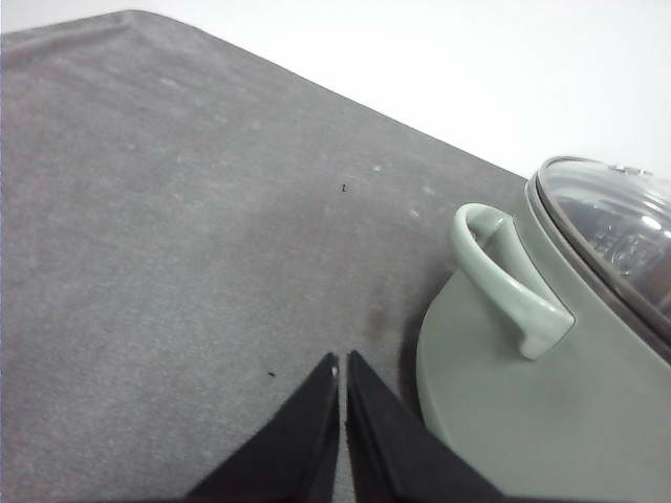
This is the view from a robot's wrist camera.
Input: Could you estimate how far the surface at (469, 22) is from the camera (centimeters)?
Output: 65.6
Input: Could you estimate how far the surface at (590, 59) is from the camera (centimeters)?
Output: 66.3
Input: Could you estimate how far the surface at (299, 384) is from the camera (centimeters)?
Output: 26.5
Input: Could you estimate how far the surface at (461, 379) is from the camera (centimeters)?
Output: 22.6
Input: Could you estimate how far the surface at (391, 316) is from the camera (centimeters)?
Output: 34.4
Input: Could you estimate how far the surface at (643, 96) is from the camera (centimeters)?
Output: 68.1
